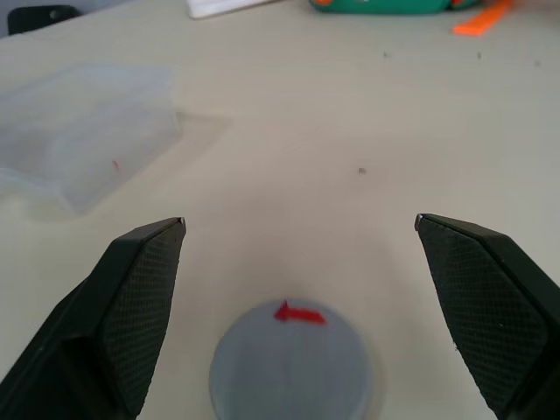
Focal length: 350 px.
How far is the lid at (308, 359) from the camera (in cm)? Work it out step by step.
True span: about 5.1 cm
Edges: (213, 359), (369, 359)
Span in the image = 369 - 213 = 156 px
Depth = focal length * true span / span in the image = 350 * 5.1 / 156 = 11.4 cm
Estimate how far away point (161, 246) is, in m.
0.083
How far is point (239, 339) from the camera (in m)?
0.119
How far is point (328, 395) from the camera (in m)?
0.104
